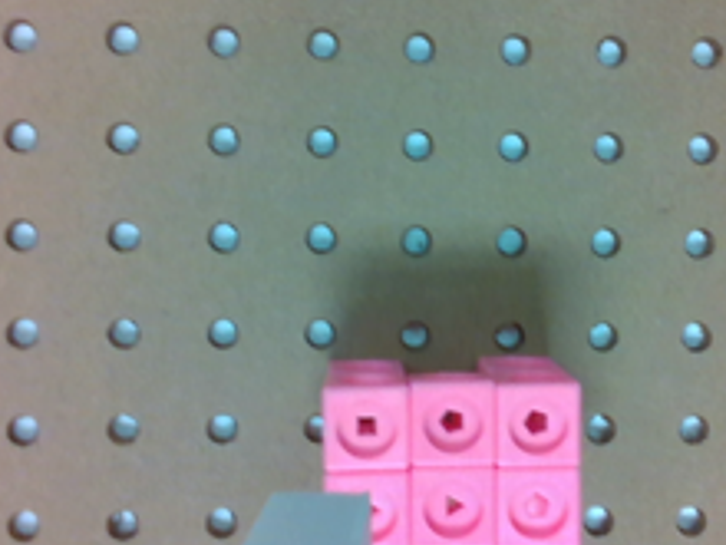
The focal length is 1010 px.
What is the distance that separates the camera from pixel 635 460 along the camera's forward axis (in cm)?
27.2

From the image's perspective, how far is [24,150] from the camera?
0.875ft

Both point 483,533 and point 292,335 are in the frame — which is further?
point 292,335

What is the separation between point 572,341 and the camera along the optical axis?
269 mm

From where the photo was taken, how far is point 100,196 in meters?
0.266

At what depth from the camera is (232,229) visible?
26.9 cm

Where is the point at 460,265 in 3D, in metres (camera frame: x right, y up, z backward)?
(0.026, 0.002, -0.267)

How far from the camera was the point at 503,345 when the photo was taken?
272 mm

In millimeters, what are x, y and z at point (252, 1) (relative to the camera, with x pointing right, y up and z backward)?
(-28, 70, -263)

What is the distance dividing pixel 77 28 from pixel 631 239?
154 millimetres

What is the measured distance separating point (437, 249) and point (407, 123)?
0.111 feet

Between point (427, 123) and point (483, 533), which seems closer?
point (483, 533)

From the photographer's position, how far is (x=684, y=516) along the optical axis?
0.274 meters

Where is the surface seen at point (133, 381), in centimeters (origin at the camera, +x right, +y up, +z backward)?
(-6.0, -2.8, -26.9)

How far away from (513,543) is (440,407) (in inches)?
1.38

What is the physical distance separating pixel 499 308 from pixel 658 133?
0.063 m

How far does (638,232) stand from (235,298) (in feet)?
0.355

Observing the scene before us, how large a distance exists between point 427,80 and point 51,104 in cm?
9.6

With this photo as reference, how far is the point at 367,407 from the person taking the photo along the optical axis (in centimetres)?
23.1

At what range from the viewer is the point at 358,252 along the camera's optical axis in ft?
0.876

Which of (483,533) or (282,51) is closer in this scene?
(483,533)
